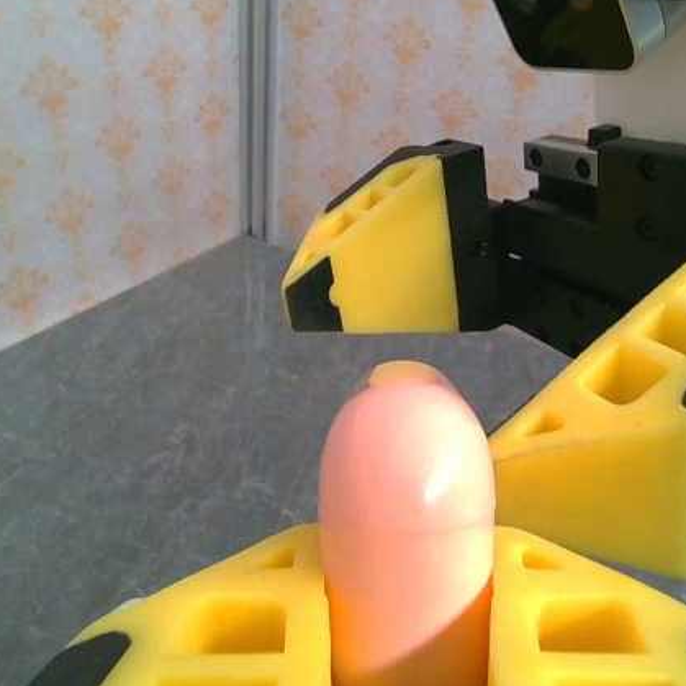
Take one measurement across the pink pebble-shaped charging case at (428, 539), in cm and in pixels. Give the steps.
True size ≈ 1.9 cm
Opposite edges: (320, 539), (493, 539)
Size in the image = 493 - 320 = 173 px
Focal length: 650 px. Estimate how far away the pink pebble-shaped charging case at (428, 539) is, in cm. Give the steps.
Distance from the camera = focal length * true size / size in the image = 650 * 1.9 / 173 = 7.1 cm
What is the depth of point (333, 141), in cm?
82.4
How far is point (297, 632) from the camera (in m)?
0.063
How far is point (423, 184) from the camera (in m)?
0.185
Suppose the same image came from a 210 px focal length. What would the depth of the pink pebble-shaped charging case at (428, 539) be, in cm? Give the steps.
Distance from the camera = focal length * true size / size in the image = 210 * 1.9 / 173 = 2.3 cm
